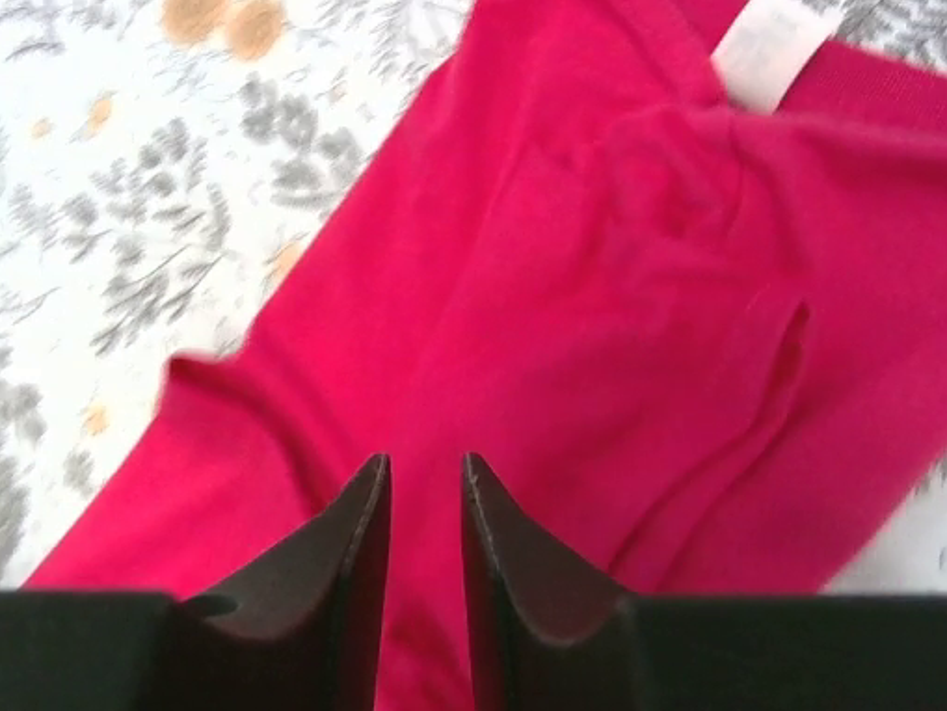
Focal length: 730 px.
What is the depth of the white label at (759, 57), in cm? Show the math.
Physical size ~ 3.1 cm
Edges: (731, 95), (802, 2)
Size in pixels = sqrt((802 - 731)**2 + (95 - 2)**2) = 117 px
Depth = focal length * physical size / size in pixels = 730 * 3.1 / 117 = 19.3 cm
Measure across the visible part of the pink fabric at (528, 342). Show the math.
Physical size ~ 18.3 cm
Edges: (348, 199), (824, 578)
Size in pixels = sqrt((824 - 348)**2 + (578 - 199)**2) = 608 px
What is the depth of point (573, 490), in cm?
20.4
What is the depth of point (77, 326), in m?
0.314
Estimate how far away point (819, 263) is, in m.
0.187
